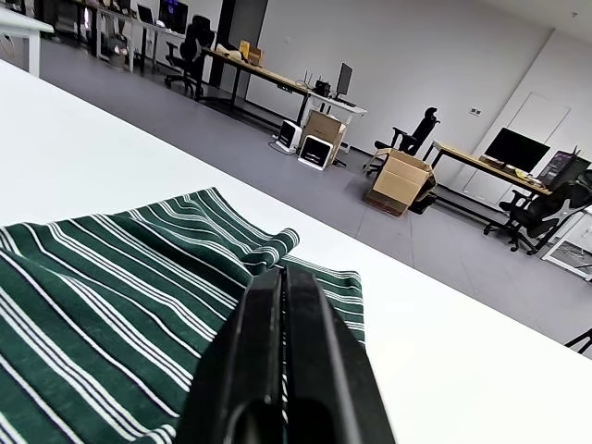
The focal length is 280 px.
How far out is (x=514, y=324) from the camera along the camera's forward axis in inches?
14.55

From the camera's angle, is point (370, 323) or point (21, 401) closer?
point (21, 401)

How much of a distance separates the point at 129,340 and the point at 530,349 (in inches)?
16.79

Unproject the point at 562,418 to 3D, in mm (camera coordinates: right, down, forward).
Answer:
(261, 172, 265)

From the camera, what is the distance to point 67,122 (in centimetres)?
40.8

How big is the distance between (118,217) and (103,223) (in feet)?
0.05

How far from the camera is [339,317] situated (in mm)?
72

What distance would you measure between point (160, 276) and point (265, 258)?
0.324 feet

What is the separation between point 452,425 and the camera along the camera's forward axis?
224mm

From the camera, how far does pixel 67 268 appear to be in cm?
20.9

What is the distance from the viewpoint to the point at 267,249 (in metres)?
0.30

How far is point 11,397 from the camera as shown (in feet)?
0.46

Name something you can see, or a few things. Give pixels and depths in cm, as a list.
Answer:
- cloth [112, 277]: 21.7 cm

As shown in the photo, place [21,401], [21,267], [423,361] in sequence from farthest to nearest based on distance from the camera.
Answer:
[423,361] > [21,267] > [21,401]

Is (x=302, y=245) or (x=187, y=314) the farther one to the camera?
(x=302, y=245)

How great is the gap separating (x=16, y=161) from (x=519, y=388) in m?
0.58

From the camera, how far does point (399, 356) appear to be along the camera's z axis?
0.26 m

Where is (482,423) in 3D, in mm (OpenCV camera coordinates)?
(158, 152, 234)
